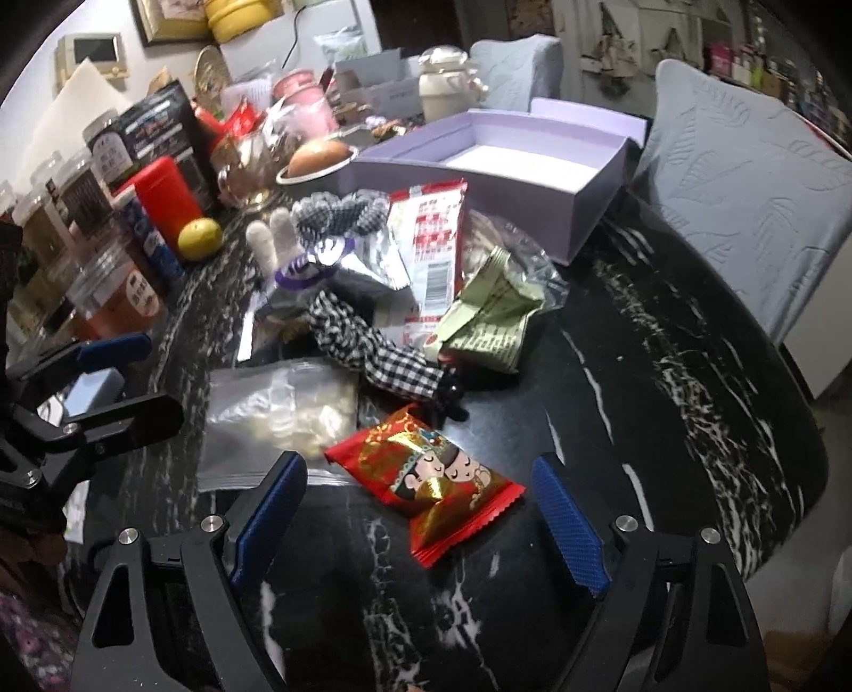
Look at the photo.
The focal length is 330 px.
Between the red candy packet seen at column 448, row 496 and the black-and-white checked cloth seen at column 400, row 371, the lens is nearest to the red candy packet.
The real width of the black-and-white checked cloth seen at column 400, row 371 is roughly 22 mm.
